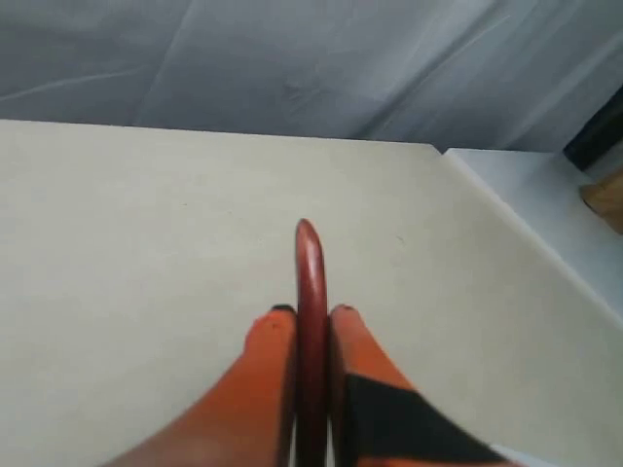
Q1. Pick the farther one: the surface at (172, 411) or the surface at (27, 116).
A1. surface at (27, 116)

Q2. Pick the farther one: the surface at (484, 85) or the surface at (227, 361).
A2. surface at (484, 85)

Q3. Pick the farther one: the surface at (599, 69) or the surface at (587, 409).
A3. surface at (599, 69)

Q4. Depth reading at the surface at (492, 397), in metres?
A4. 0.440

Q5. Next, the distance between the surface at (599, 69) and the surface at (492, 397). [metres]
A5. 1.456

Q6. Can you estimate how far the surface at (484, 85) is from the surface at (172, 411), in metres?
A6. 1.069

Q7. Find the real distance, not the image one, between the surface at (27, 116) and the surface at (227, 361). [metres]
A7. 0.381

